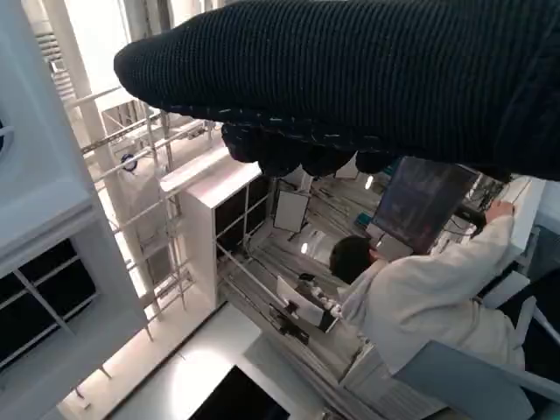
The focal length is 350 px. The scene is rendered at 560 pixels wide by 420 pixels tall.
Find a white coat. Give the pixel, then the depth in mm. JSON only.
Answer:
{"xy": [429, 302], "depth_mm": 1030}

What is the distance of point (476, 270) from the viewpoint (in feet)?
3.223

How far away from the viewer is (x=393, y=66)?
0.196 ft

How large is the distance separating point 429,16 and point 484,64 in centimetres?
1.2

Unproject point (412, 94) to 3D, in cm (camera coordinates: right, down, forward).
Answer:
(2.3, -2.0, 6.0)

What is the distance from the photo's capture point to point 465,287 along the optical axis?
1002mm

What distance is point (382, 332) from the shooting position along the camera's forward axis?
3.572ft

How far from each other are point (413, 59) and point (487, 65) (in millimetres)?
11

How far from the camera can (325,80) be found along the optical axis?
0.214ft

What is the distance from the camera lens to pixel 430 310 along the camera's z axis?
1.041 meters

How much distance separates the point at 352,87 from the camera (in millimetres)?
63

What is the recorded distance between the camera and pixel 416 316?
103.7 centimetres

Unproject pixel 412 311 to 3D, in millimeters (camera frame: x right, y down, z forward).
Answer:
(393, 301, 1031)
